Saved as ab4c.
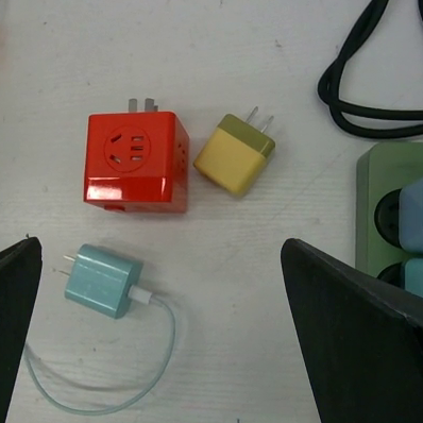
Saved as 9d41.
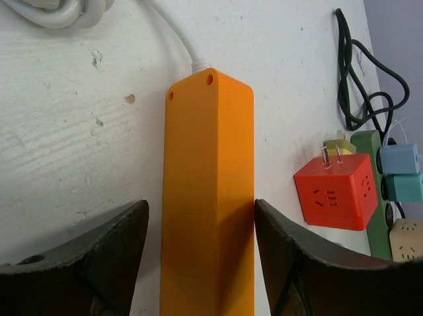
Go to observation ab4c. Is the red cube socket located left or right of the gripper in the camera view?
left
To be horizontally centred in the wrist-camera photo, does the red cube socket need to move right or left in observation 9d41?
left
